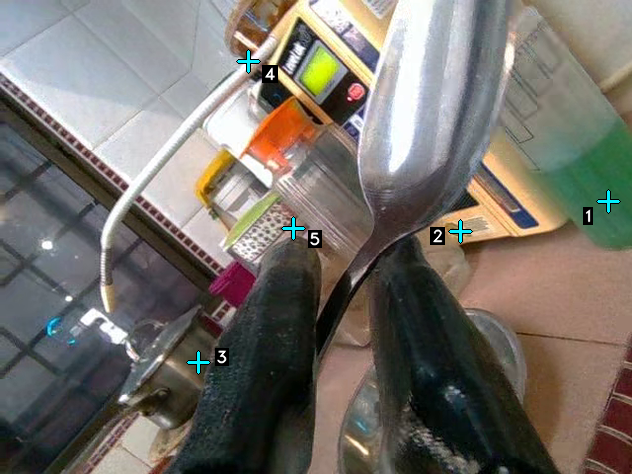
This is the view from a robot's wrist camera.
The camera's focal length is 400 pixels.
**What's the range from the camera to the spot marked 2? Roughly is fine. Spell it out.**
three hundred ninety-six millimetres

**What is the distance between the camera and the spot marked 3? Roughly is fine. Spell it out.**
six hundred fifty-one millimetres

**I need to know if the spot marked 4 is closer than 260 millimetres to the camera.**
no

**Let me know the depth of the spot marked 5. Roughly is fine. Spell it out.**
four hundred forty-one millimetres

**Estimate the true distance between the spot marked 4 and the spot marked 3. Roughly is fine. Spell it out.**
four hundred seventy-six millimetres

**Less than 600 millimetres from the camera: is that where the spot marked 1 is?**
yes

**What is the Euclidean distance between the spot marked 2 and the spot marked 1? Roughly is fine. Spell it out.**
one hundred forty-five millimetres

